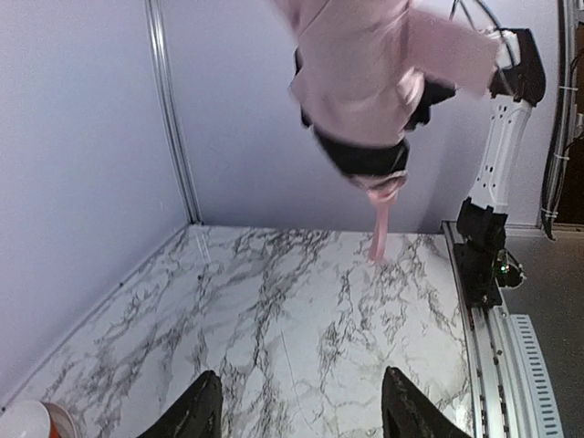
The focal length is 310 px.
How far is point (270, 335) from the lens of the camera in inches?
18.61

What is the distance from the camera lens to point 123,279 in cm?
65.6

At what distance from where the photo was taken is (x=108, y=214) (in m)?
0.630

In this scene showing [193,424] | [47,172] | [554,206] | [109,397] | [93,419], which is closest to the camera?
[193,424]

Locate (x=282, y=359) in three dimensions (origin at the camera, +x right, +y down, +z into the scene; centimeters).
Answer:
(-2.3, 19.8, 42.5)

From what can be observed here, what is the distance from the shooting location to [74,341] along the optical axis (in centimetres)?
46.8

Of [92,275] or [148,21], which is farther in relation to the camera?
[148,21]

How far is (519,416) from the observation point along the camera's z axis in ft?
0.881

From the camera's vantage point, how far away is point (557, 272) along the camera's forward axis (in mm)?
483

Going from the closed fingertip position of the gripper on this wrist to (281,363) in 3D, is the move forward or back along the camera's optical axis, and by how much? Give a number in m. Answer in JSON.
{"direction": "forward", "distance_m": 0.326}

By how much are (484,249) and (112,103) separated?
0.858 meters

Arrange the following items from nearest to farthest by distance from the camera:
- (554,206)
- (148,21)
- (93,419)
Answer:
(93,419) → (554,206) → (148,21)

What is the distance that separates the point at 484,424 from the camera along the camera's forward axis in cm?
27.7

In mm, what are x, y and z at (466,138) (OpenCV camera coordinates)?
(392, -202, 623)

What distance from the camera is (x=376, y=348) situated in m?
0.422

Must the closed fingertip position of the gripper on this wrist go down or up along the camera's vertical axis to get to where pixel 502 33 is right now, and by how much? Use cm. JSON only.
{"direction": "up", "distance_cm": 33.9}

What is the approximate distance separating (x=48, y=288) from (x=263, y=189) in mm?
595

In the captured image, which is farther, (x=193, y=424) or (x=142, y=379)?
(x=142, y=379)

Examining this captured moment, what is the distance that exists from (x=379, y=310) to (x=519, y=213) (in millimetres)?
491

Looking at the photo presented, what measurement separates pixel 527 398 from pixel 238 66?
0.882 m

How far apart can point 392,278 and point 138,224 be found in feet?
2.057

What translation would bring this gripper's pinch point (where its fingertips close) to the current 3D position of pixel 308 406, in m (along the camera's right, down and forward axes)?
(0.013, 0.180, 0.257)

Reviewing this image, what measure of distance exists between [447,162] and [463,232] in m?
0.243

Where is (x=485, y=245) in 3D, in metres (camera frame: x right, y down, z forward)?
(0.320, 0.033, 0.457)

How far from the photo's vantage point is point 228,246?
29.15 inches

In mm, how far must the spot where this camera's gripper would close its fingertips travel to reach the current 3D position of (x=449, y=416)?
334

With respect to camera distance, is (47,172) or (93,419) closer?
(93,419)
